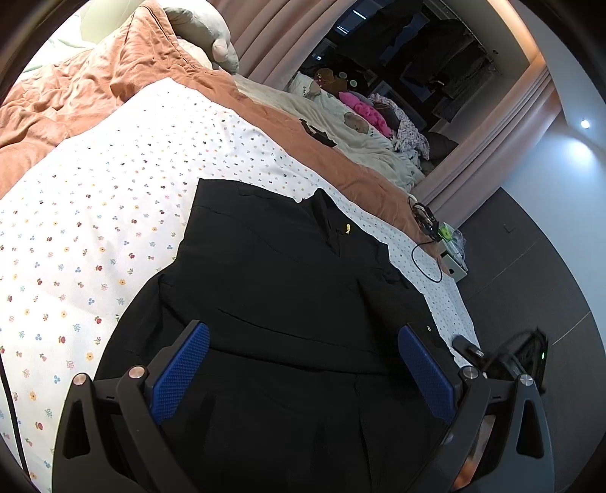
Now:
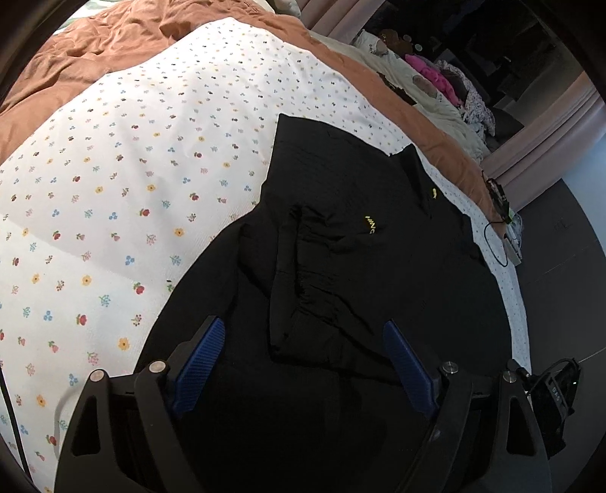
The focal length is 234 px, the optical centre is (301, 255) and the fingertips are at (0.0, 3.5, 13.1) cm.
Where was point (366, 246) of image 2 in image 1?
[270, 284]
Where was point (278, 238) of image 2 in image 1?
[187, 283]
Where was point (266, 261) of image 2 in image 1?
[178, 300]
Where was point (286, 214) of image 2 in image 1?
[195, 265]
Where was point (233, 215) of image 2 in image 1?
[158, 269]
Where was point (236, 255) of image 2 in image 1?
[157, 296]
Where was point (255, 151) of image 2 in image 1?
[177, 215]
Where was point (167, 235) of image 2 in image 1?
[114, 284]
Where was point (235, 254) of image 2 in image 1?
[157, 296]
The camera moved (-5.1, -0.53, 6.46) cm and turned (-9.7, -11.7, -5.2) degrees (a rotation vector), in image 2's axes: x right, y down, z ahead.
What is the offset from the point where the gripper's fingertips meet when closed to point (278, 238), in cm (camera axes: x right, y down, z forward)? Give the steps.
Same point in image 1: (187, 283)
Lens distortion: too large to triangulate
Depth ≈ 16.4 cm
Right of the camera = (x - centre x) · depth / focal length = (278 - 301) · 16.4 / 234 = -1.6 cm
Down from the camera = (y - centre y) · depth / focal length = (238 - 255) · 16.4 / 234 = -1.2 cm
From the fingertips = (right, down, depth) - fingertips = (-1.6, -1.2, 16.4) - (0.0, 3.5, 13.1) = (-1.6, -4.7, 3.3) cm
If I closed now, would that point be between the fingertips? no
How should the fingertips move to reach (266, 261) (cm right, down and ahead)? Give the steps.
Same point in image 1: (178, 300)
Lens distortion: too large to triangulate
Depth ≈ 15.3 cm
Right of the camera = (x - centre x) · depth / focal length = (266 - 301) · 15.3 / 234 = -2.3 cm
Down from the camera = (y - centre y) · depth / focal length = (261 - 255) · 15.3 / 234 = 0.4 cm
From the fingertips = (right, down, depth) - fingertips = (-2.3, 0.4, 15.3) - (0.0, 3.5, 13.1) = (-2.3, -3.1, 2.2) cm
If I closed now, would that point be between the fingertips? no
